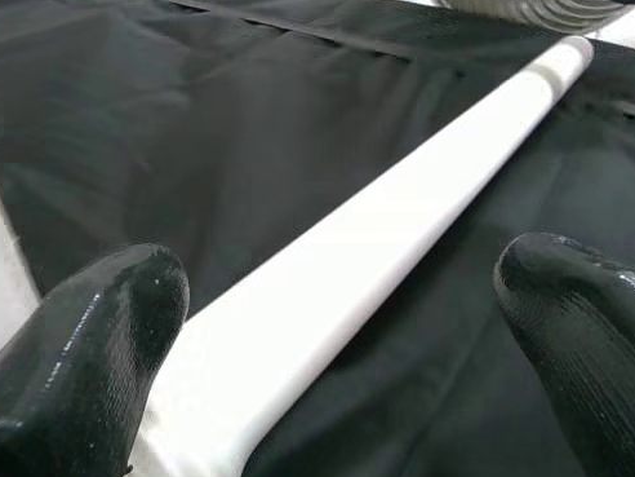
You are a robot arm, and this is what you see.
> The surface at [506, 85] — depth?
About 31.4 cm
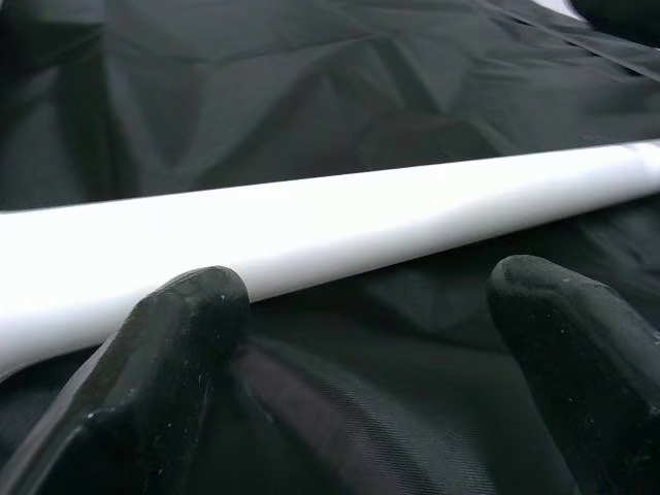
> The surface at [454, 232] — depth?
About 14.5 cm
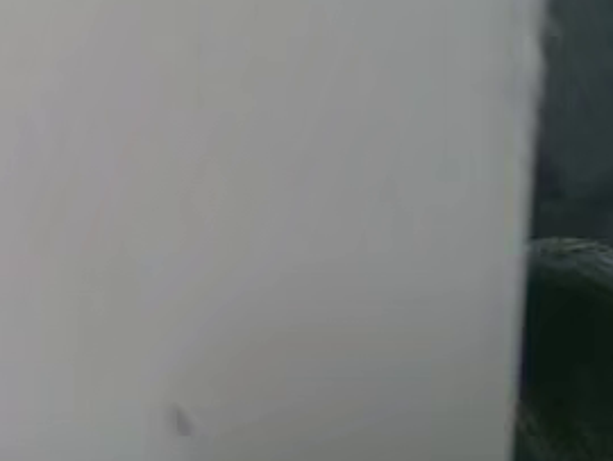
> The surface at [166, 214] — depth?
About 6.2 cm
